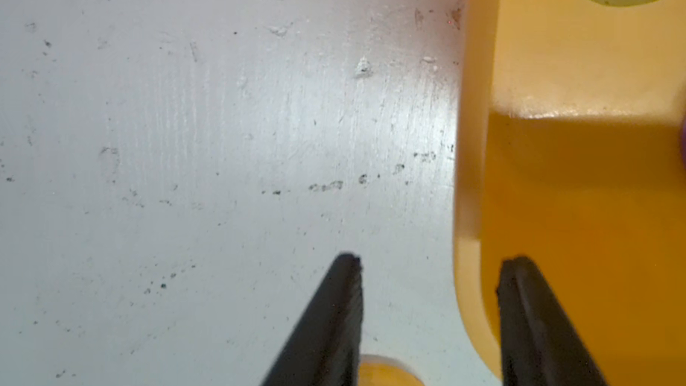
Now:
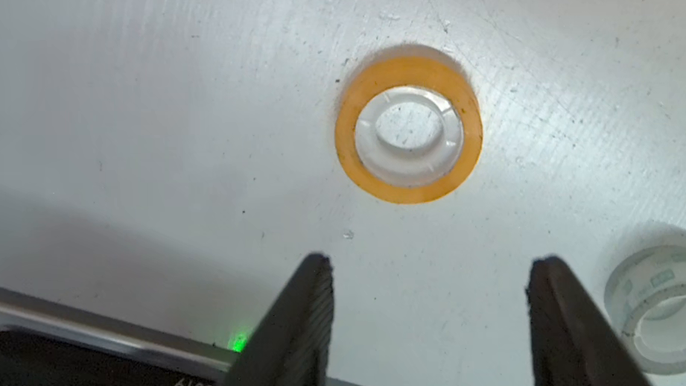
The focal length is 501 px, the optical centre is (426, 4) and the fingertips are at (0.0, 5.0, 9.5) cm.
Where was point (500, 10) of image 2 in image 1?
[419, 314]
